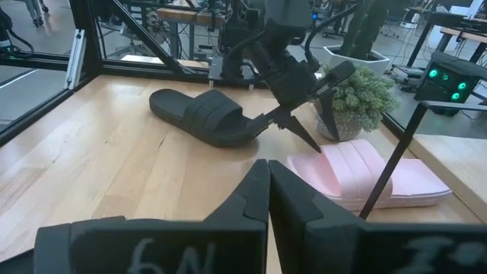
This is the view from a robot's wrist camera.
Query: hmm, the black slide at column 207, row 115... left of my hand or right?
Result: Left, as far as I can tell.
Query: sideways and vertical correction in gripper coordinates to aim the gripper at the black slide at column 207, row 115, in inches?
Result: Move the gripper 2.8 inches left and 2.4 inches down.
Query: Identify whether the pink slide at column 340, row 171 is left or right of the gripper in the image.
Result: Right, as far as I can tell.
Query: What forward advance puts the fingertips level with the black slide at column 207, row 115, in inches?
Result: Something like 12.4 inches.
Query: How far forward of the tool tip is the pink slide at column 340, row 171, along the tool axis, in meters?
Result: Still 0.199 meters.
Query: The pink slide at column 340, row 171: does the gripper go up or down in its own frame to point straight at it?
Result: For pointing at the pink slide at column 340, row 171, the required vertical shift in the gripper's own frame is down.
